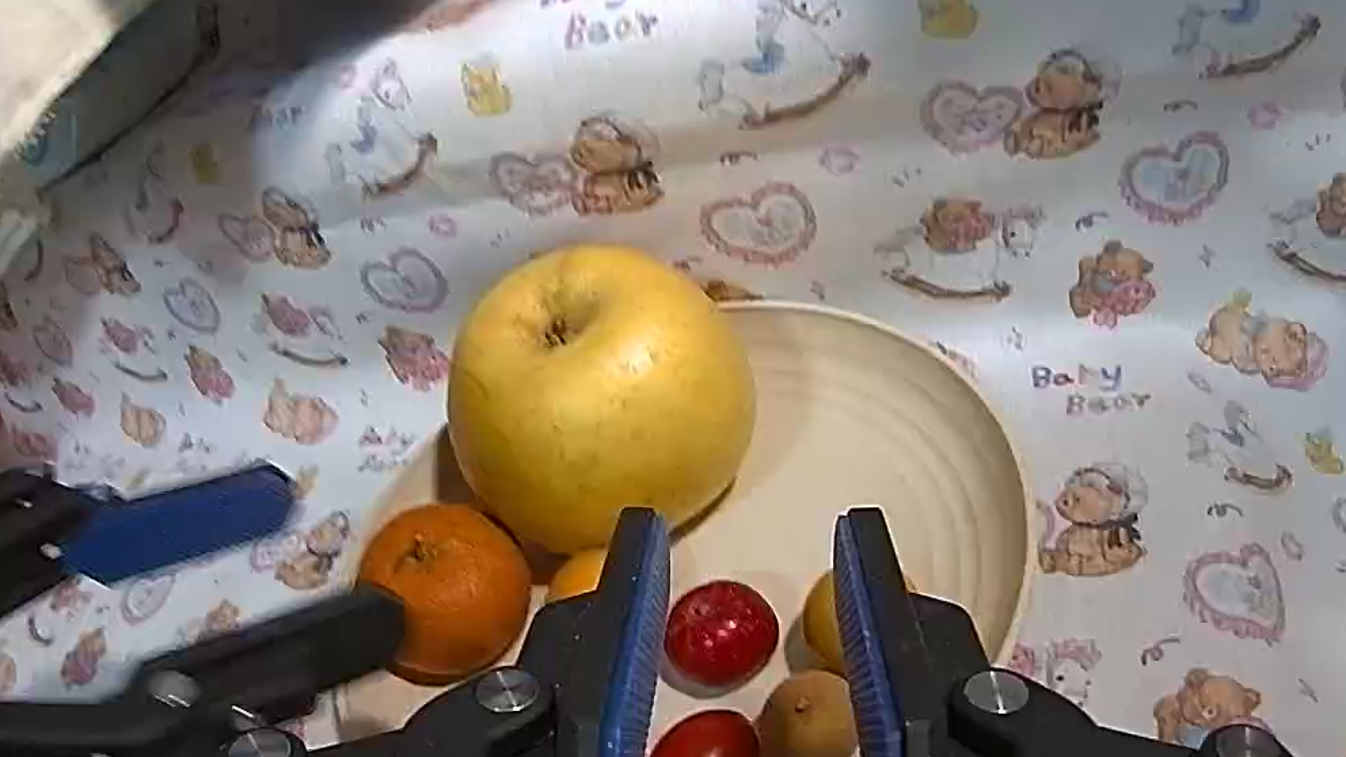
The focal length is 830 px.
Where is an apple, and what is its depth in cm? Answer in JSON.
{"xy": [597, 372], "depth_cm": 19.7}
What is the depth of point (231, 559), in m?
0.279
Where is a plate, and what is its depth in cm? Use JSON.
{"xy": [869, 415], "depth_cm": 25.4}
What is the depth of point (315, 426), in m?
0.336
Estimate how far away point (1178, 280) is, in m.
0.254
